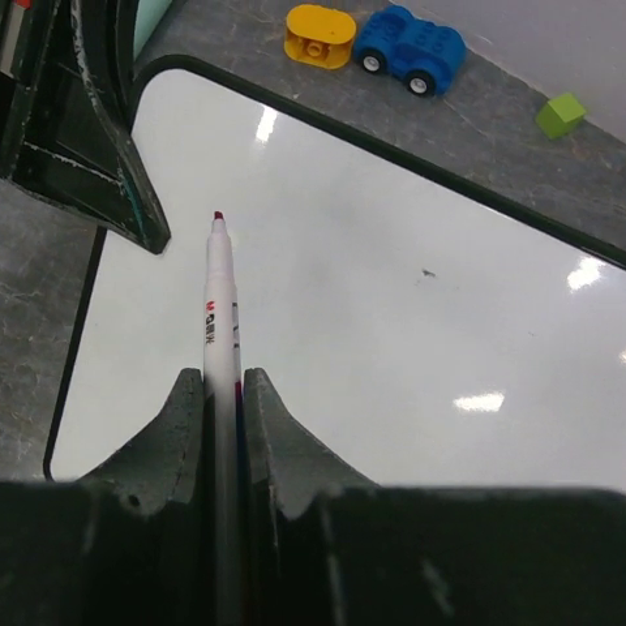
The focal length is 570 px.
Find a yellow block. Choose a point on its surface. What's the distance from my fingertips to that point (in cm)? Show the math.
Where the fingertips would meet: at (228, 380), depth ~ 14.9 cm
Yellow block: at (318, 42), depth ~ 51.0 cm
Forward = object depth - fingertip depth = 51.0 - 14.9 = 36.1 cm
Right of the fingertips ~ 7.9 cm
Down from the fingertips ~ -26.5 cm
Distance = sqrt(forward**2 + right**2 + down**2) = sqrt(36.1**2 + 7.9**2 + (-26.5)**2) = 45.5 cm
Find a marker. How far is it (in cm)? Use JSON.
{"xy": [222, 368], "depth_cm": 14.2}
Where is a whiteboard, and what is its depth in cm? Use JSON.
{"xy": [476, 357], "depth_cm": 24.3}
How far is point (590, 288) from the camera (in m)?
0.217
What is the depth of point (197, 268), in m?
0.280
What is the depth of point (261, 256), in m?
0.265
